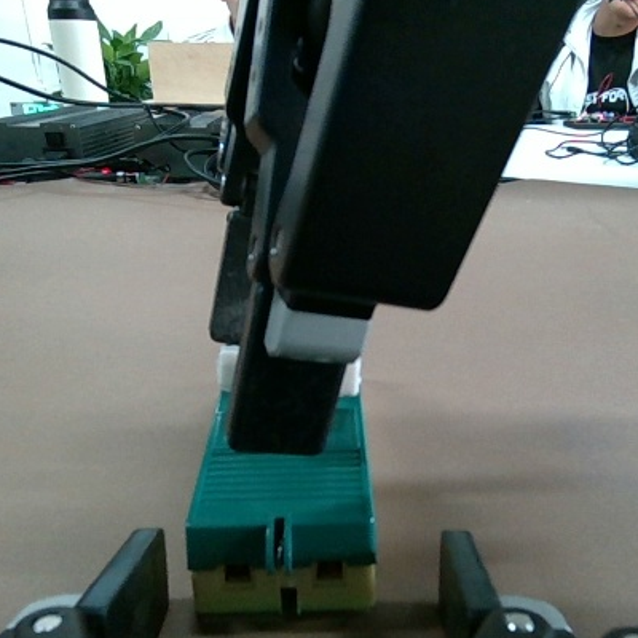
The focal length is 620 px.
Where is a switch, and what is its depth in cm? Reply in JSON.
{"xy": [281, 508], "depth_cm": 14.4}
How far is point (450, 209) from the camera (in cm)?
10.4
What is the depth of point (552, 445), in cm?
21.6
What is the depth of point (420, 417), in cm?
23.3
